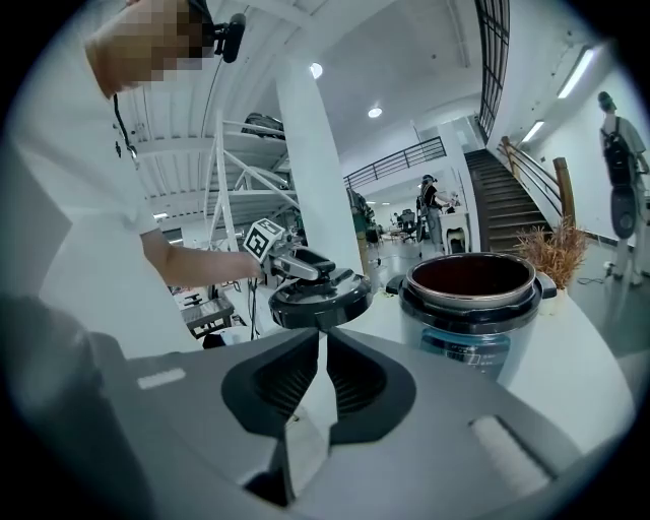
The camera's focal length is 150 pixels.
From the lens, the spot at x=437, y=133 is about 428.4 cm away.
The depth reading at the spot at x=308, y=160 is 85.4 cm.
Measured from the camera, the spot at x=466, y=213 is 178.2 cm away.
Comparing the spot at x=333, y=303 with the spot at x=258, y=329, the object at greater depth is the spot at x=258, y=329.
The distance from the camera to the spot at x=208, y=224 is 218.9 cm.
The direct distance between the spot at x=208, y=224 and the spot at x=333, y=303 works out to 282.7 cm.
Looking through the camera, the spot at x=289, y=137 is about 87.2 cm away.
